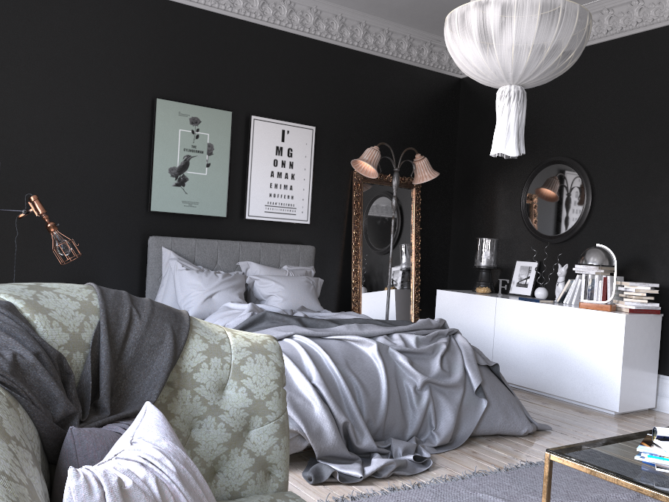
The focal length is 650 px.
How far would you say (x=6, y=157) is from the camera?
5549 mm

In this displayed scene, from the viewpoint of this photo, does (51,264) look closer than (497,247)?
Yes

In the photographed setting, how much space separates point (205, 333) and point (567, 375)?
178 inches

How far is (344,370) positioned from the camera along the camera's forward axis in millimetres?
4149

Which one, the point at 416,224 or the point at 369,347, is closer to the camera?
the point at 369,347

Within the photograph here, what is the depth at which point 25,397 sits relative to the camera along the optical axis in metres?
1.46

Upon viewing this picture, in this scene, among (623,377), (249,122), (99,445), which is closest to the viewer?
(99,445)

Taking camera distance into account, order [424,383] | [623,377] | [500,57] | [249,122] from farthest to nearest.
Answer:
[249,122] > [623,377] > [424,383] > [500,57]

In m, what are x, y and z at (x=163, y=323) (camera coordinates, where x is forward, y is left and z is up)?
(2.19, 0.57, -0.24)

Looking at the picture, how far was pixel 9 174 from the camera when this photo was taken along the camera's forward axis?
5565mm

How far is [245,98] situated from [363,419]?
3.91m

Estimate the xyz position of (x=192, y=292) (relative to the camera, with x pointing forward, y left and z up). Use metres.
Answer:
(5.76, 1.25, -0.37)

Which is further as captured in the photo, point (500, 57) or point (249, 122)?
point (249, 122)

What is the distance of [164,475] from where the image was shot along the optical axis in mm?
1330

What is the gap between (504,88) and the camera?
3.55 m

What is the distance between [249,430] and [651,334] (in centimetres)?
458

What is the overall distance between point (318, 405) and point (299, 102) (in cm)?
407

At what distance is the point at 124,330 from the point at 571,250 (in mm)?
5624

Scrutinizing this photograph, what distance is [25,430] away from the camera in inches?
56.4

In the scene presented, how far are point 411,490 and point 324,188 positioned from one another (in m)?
4.26

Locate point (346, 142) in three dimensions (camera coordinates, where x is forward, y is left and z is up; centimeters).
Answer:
(737, -13, 122)

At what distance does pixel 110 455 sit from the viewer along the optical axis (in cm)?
138

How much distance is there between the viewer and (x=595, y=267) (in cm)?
609
